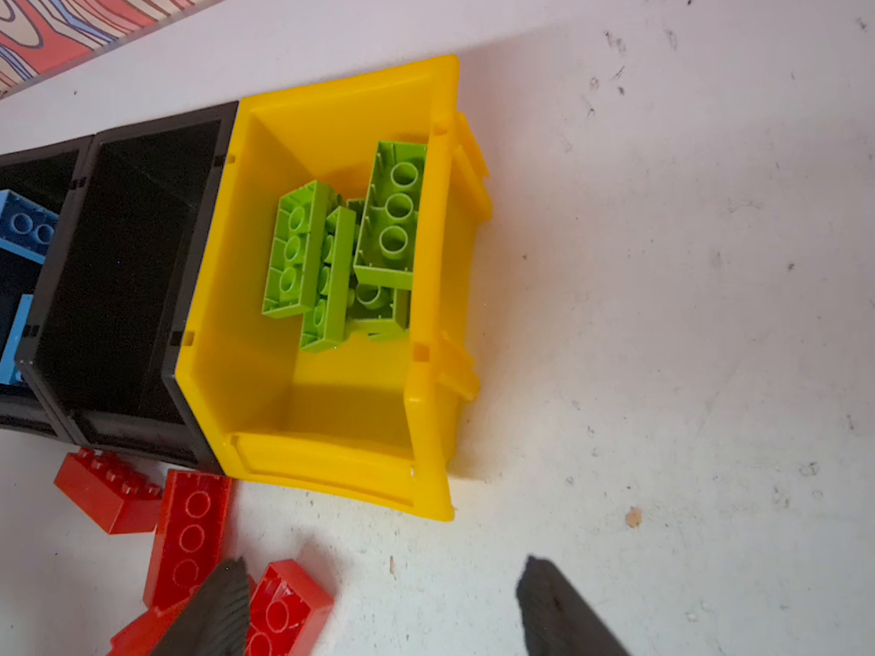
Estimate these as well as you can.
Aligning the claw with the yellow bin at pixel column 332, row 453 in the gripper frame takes 2.6 centimetres left and 7.0 centimetres down.
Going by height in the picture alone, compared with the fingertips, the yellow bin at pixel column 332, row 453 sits higher.
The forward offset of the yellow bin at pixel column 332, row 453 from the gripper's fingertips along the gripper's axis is 11.2 centimetres.
